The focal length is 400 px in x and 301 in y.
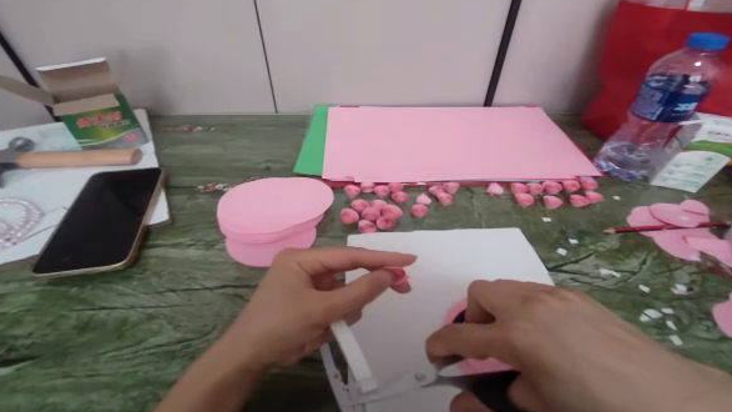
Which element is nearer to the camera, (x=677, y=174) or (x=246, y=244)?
(x=246, y=244)

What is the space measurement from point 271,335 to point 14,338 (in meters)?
0.248

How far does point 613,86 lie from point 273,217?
1.673 ft

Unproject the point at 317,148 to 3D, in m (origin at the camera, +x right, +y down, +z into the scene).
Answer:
(-0.064, -0.102, 0.519)

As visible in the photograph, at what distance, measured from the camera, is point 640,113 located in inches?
15.86

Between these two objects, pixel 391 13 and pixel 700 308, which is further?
pixel 391 13

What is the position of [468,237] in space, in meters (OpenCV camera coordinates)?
(0.103, 0.040, 0.420)

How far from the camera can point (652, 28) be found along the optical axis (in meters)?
0.423

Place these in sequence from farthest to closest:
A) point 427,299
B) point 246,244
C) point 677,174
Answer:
point 677,174
point 246,244
point 427,299

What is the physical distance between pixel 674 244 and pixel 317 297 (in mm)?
377

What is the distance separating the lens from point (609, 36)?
1.583ft

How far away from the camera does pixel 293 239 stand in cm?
41.6

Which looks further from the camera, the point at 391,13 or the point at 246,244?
the point at 391,13

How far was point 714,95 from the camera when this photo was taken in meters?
0.425

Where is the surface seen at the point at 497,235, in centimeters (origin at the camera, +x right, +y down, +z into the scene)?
(13.3, 3.7, 42.1)

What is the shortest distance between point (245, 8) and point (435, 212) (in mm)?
415

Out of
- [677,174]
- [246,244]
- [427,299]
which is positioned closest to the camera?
[427,299]

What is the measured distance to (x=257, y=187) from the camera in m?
0.435

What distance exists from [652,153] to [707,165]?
0.178 feet

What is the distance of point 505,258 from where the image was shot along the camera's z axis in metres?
0.400

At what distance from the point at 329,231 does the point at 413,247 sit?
0.090 meters

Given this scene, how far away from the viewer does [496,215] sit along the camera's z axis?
446 mm

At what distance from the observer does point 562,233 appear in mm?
428
